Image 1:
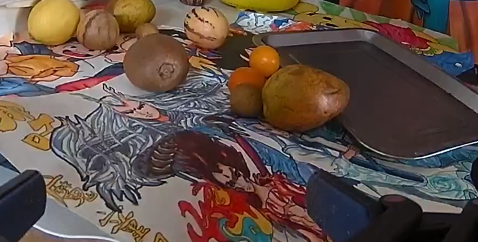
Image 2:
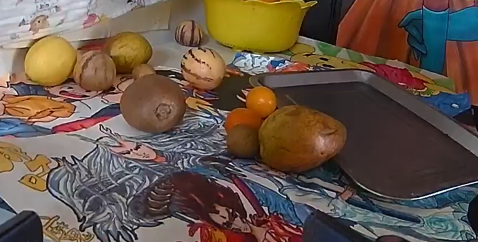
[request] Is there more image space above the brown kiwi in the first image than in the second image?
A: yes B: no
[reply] B
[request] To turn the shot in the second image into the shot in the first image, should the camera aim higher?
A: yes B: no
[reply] B
